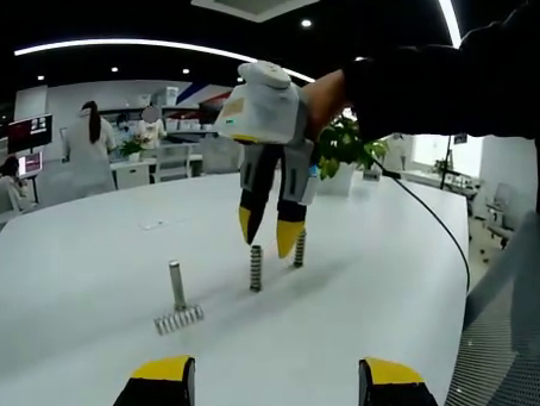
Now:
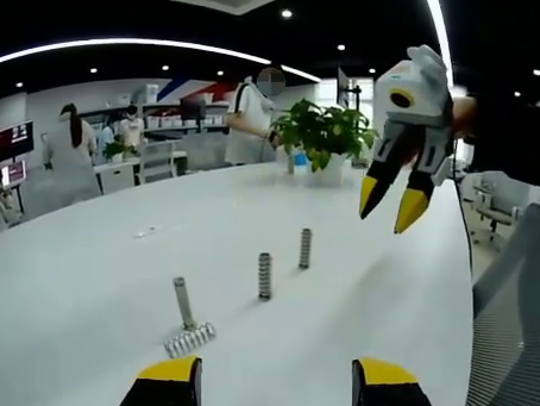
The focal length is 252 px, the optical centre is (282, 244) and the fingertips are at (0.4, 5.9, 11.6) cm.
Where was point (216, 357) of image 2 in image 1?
[207, 343]
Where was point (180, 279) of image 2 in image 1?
[175, 261]
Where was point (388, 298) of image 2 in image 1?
[384, 298]
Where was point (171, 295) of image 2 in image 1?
[166, 278]
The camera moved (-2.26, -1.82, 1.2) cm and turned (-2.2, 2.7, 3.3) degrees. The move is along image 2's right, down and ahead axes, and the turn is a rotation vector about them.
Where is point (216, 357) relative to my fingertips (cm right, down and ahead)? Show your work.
In image 1: (207, 343)
Lens distortion: too large to triangulate
Estimated depth ≈ 20.8 cm
Right of the camera ≈ -6.0 cm
Down from the camera ≈ 10.4 cm
From the fingertips = (right, down, depth) − fingertips = (-6.0, 10.4, 20.8) − (0.4, 5.9, 11.6) = (-6.4, 4.5, 9.2) cm
If I closed now, would that point be between the fingertips? no
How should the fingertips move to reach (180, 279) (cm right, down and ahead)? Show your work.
In image 1: (175, 261)
Lens distortion: small
Corrected for the turn = (175, 261) rotated by (2.2, -2.7, -3.3) degrees = (162, 258)
Shift in y = 258 − 279 = -21 px
Pixels from centre = 258 − 244 = 14 px
Depth = (focal length × move down − pixels from centre × move ahead) / shift = (252 × (-1.82) − 14 × 1.2) / (-21) = (-458.64 − 16.8) / (-21) = -475.44 / (-21) = 22.6 cm
Right of the camera ≈ -9.8 cm
Down from the camera ≈ 3.4 cm
From the fingertips = (right, down, depth) − fingertips = (-9.8, 3.4, 22.6) − (0.4, 5.9, 11.6) = (-10.2, -2.5, 11.0) cm
If I closed now, would that point be between the fingertips? no
